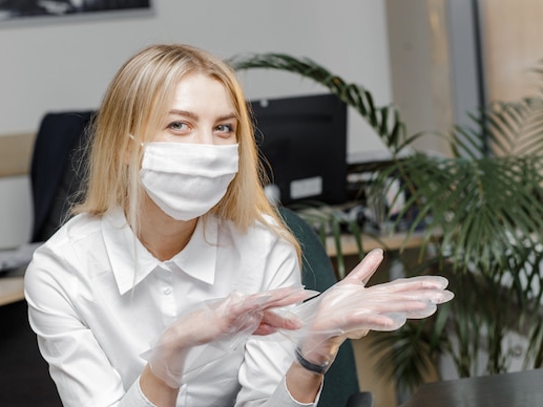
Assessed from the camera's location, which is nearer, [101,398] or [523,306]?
[101,398]

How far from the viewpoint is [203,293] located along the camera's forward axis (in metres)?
1.53

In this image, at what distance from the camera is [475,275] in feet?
8.31

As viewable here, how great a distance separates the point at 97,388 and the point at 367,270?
43 cm

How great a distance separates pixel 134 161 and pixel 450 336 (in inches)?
91.8

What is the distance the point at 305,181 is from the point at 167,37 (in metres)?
1.60

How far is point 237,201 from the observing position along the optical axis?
156 cm

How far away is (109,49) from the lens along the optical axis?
4.22 m

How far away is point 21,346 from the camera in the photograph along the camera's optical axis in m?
2.68

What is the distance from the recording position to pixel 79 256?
1.48 meters

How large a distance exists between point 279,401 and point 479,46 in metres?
2.78

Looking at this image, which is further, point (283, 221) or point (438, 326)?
point (438, 326)

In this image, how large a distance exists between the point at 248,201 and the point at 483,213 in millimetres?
832

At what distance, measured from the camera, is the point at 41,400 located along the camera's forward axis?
2.71 metres

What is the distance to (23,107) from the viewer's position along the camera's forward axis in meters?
4.14

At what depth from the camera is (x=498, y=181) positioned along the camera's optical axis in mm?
2228

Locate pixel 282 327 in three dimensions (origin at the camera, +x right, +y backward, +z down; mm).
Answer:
(13, -1234, 159)

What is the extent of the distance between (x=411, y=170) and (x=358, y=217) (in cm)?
64

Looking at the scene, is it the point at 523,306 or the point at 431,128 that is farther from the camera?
the point at 431,128

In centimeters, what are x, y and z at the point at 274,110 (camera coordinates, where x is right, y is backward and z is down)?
(1, -273, -26)

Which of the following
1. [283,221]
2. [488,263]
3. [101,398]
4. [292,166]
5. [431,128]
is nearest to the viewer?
[101,398]

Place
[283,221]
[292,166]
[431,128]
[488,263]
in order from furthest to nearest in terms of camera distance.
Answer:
[431,128]
[292,166]
[488,263]
[283,221]

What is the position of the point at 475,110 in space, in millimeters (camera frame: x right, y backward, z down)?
(787, -3745, -359)
